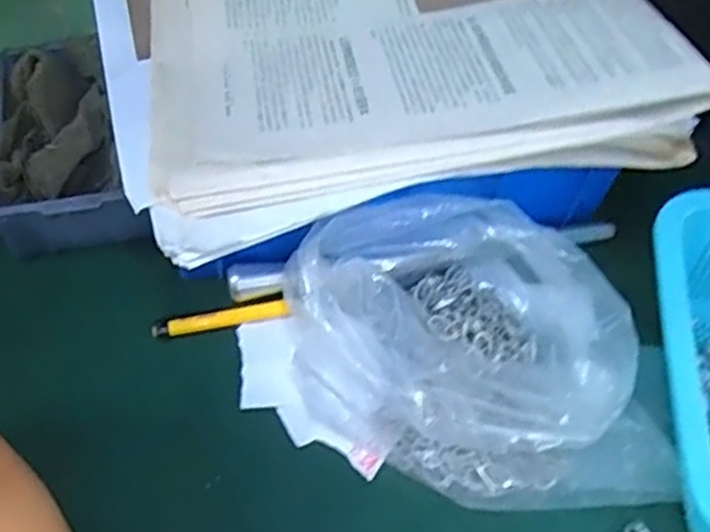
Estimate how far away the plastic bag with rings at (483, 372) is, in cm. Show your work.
Edges: (293, 357), (638, 357)
True size ≈ 17.6 cm
Size in pixels = 638 - 293 = 345 px
Focal length ≈ 740 px
Depth = focal length · true size / size in pixels = 740 · 17.6 / 345 = 37.8 cm
